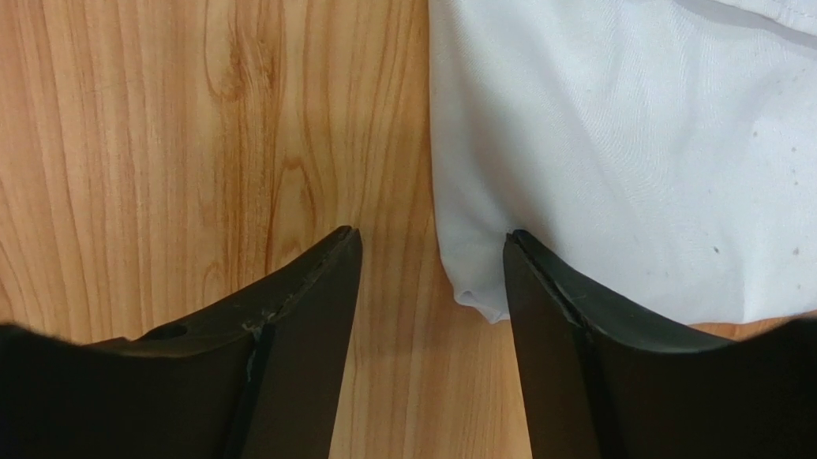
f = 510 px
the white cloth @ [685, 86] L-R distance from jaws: Right: 78 millimetres.
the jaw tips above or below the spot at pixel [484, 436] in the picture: Above.
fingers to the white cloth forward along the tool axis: 39 millimetres.
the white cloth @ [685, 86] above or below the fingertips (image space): Above.
